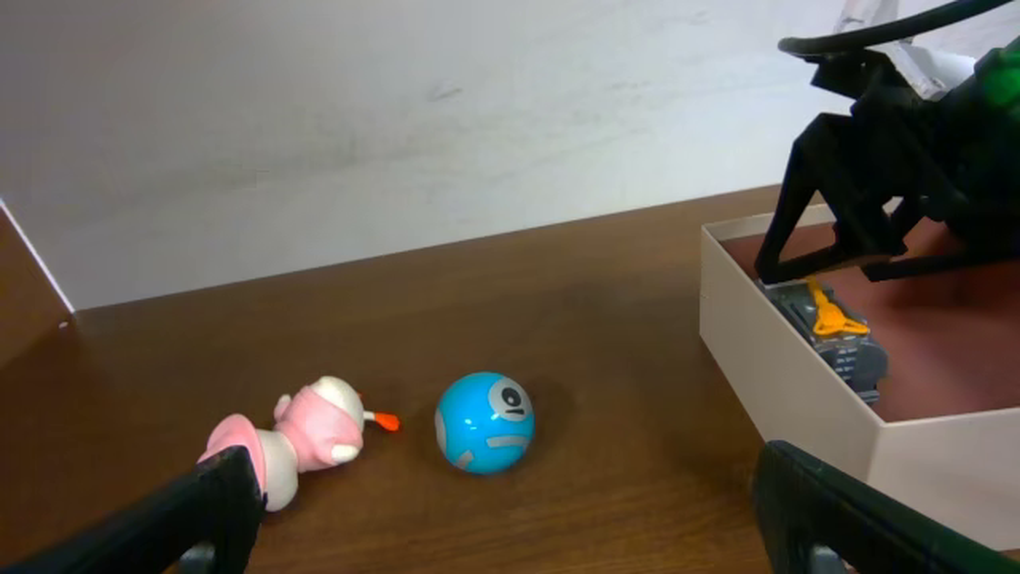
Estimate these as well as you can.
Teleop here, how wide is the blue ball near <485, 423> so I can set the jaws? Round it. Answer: 0.06 m
